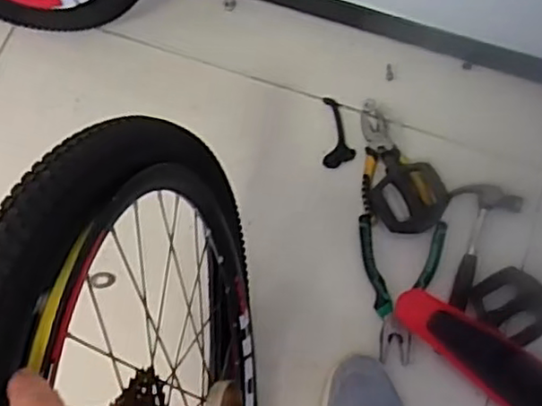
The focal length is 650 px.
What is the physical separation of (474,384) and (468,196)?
9.14 inches

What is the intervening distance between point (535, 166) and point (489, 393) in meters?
0.291

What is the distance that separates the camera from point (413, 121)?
0.865m

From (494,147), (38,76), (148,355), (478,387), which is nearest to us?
(148,355)

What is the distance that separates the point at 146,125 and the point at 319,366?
42.1 centimetres

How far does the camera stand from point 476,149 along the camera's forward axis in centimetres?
84.8

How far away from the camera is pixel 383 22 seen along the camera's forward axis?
2.955 ft

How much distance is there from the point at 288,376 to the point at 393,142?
332 millimetres

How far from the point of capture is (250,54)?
92.7cm

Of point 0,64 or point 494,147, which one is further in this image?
point 0,64

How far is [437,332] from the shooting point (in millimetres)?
773

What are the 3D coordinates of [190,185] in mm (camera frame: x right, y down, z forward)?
(-74, -16, 602)

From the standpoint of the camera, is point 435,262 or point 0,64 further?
point 0,64

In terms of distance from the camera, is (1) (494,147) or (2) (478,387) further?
(1) (494,147)

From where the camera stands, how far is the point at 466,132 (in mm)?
854

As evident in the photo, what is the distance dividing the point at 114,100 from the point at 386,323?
0.492 meters

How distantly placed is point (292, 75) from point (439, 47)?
207 millimetres

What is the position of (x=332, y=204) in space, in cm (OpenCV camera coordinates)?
(8.0, 0.2, 83.9)

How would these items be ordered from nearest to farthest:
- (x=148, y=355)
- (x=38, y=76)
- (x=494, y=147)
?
(x=148, y=355)
(x=494, y=147)
(x=38, y=76)

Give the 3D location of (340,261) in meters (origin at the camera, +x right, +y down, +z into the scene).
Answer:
(0.089, 0.074, 0.822)

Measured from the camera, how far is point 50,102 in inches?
36.63

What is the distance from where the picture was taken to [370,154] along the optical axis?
2.785 ft

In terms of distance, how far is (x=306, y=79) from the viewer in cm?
90.7
